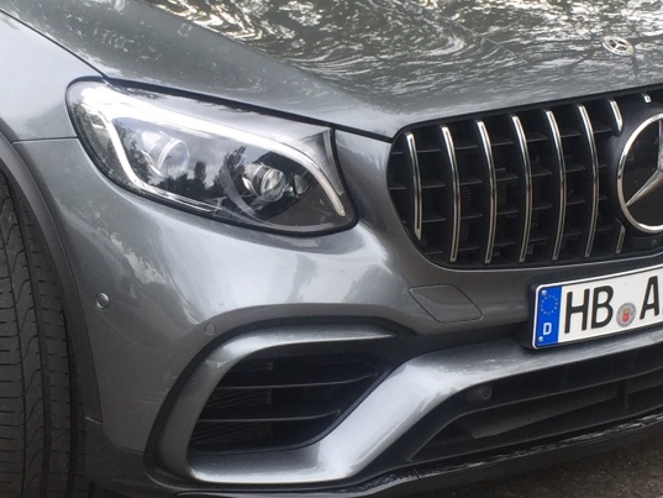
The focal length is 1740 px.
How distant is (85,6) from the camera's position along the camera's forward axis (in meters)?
3.40

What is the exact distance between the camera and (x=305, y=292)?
123 inches

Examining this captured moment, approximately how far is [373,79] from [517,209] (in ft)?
1.19

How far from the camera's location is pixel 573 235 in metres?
3.38

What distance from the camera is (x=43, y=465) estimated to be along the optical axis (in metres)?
3.45

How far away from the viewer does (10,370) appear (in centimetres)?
334

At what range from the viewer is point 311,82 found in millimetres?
3214

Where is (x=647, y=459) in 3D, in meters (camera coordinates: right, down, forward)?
(0.72, 0.48, 4.15)

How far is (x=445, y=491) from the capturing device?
3.98 m

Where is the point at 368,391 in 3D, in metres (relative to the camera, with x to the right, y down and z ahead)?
(0.07, 0.26, 3.24)

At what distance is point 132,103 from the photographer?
320 centimetres

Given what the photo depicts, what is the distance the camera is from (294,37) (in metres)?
3.35

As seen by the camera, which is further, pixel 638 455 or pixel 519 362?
pixel 638 455

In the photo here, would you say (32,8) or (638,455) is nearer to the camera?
(32,8)

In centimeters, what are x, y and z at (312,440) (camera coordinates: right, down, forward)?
(-4, 35, 326)

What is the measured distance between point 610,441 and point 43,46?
4.48ft

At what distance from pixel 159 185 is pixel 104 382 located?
1.28 feet

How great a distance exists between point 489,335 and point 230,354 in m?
0.51

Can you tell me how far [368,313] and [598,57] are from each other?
0.74 m

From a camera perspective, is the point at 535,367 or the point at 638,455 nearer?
the point at 535,367

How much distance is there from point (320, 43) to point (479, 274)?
1.76 ft
